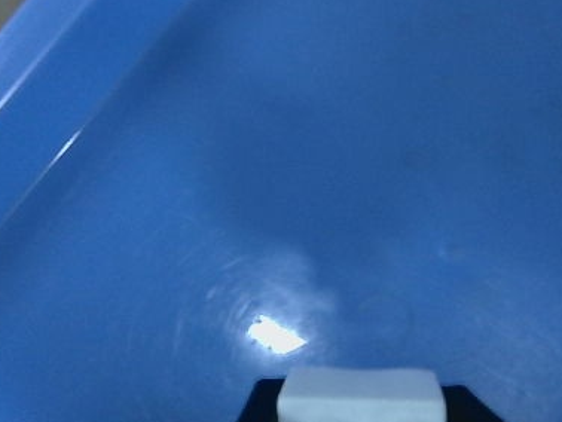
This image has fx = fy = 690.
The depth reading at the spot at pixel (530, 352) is 8 in.
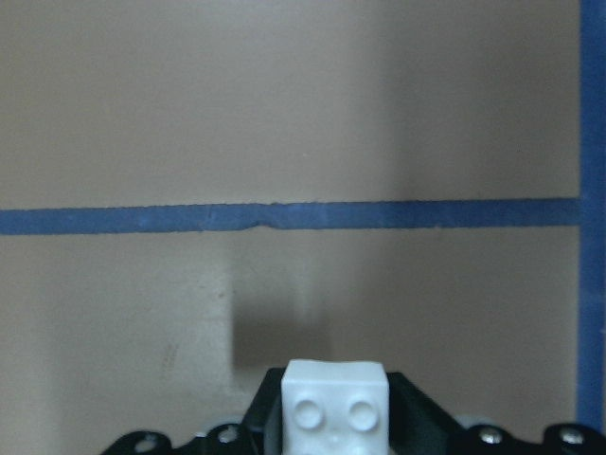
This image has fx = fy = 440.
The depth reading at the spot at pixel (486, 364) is 7 in.
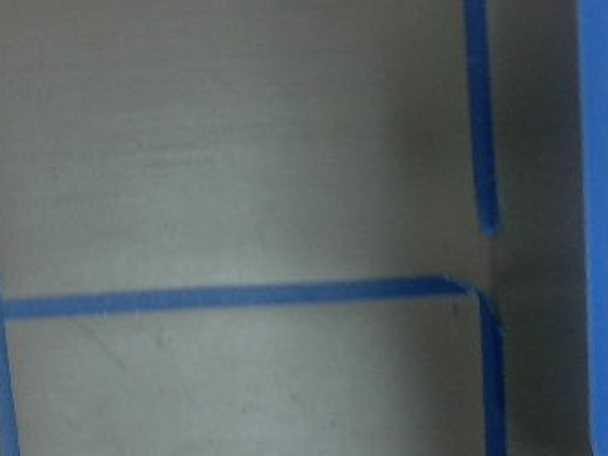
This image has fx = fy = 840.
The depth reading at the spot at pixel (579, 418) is 15 in.
